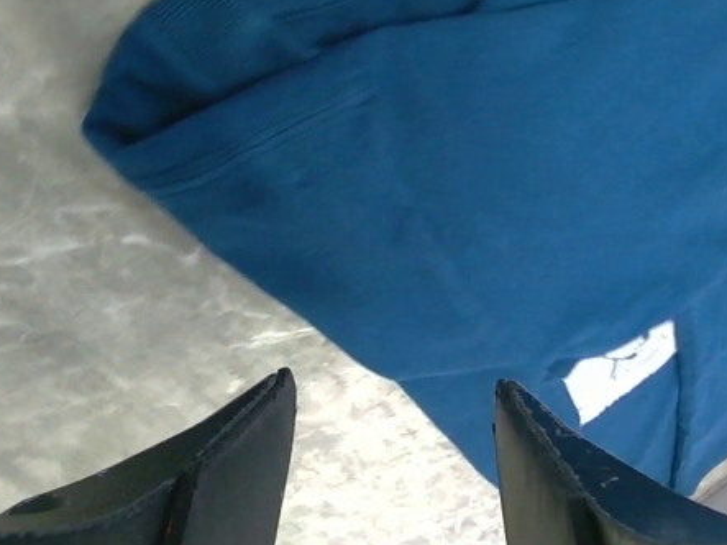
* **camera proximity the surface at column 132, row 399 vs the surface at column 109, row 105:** The surface at column 109, row 105
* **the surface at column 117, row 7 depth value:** 6.4 inches
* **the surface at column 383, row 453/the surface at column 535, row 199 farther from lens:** The surface at column 383, row 453
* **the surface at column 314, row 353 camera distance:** 10.3 inches
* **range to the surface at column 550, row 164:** 9.2 inches
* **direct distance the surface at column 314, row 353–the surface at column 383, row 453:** 3.7 inches
